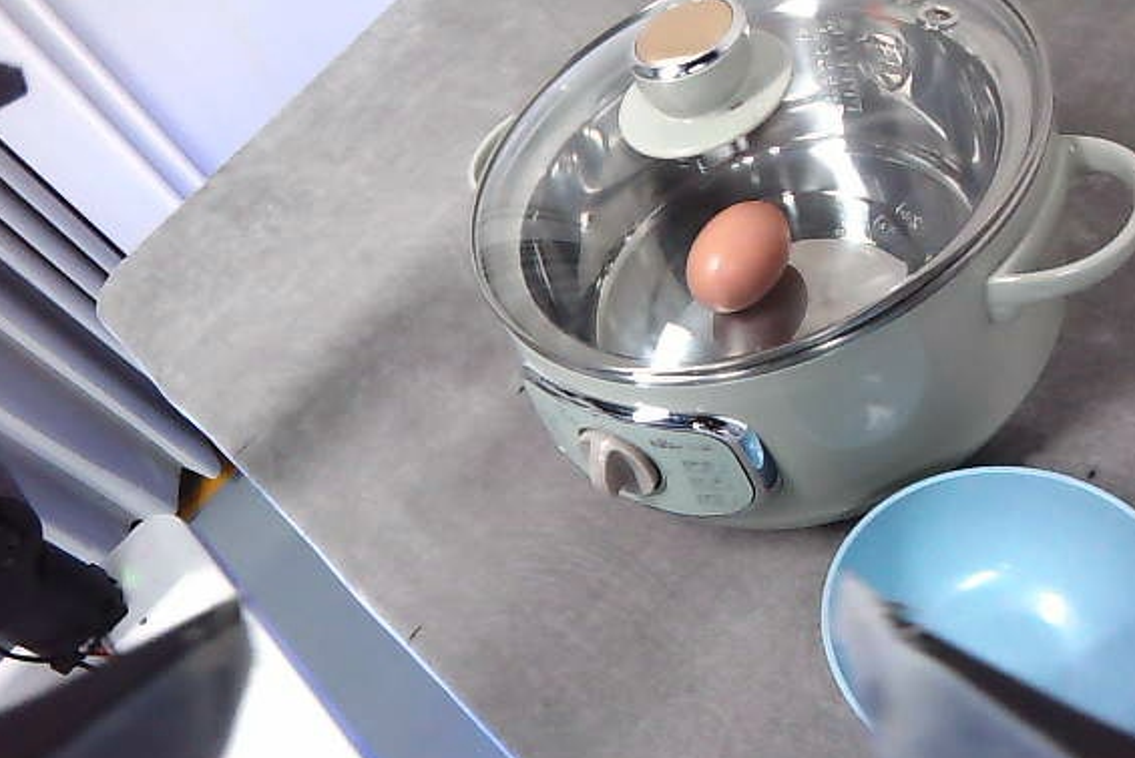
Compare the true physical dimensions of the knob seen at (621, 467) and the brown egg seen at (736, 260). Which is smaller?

the knob

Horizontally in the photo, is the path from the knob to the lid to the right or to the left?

right

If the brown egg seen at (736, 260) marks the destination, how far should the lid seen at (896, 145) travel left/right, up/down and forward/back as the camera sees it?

left by 7.8 cm / down by 5.6 cm / back by 1.2 cm

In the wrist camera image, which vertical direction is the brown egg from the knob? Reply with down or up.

up

